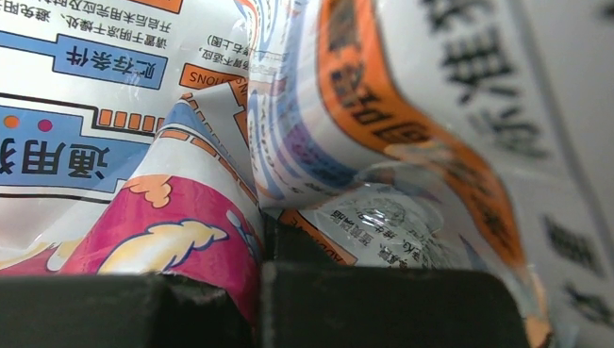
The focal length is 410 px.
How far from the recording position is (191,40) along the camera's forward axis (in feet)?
0.518

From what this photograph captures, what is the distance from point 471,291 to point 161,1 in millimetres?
149

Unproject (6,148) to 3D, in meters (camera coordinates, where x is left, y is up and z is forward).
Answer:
(0.108, 0.009, 0.137)

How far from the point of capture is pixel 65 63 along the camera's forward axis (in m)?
0.137

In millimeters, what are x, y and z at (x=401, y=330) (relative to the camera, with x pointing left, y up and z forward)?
(-7, -12, 32)

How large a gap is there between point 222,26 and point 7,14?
0.244 ft

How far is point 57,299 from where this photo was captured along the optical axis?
0.033 m

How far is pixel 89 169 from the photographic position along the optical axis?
157 millimetres

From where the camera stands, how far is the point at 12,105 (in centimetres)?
13.3

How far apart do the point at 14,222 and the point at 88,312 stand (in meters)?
0.149

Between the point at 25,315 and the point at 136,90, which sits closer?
the point at 25,315

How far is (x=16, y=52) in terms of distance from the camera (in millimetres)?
127

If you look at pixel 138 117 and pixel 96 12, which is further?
pixel 138 117

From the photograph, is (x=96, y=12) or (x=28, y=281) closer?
(x=28, y=281)

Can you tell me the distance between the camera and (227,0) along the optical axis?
15.6 cm

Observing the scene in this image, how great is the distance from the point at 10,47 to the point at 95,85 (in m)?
0.029

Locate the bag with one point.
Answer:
[169,212]

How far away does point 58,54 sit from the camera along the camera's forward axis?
0.440 feet
